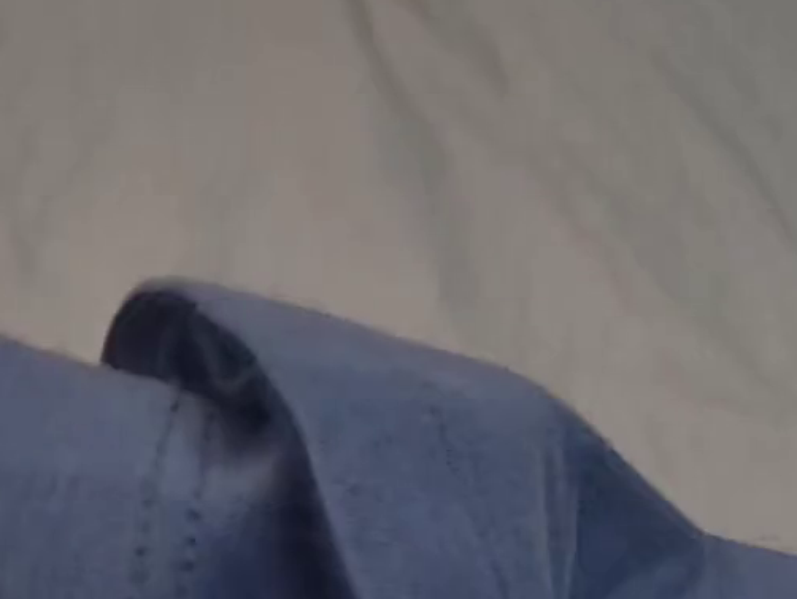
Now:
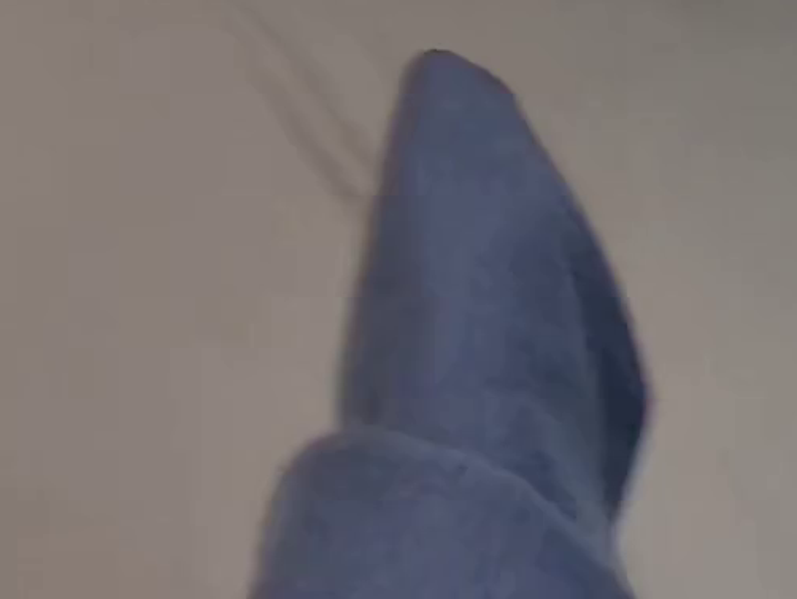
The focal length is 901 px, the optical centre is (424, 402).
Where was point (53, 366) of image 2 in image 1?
out of view
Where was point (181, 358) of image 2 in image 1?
out of view
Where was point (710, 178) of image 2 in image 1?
out of view
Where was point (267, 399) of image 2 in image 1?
out of view
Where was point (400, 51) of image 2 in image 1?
out of view
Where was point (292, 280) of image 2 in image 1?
out of view
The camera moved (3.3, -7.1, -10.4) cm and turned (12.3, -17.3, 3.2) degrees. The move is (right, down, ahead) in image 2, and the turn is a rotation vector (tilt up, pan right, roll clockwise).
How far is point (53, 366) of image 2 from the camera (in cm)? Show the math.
Same point in image 1: out of view, so can't triangulate
Estimated depth ≈ 37.0 cm
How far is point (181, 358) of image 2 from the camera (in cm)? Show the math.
Same point in image 1: out of view, so can't triangulate
Estimated depth ≈ 37.7 cm
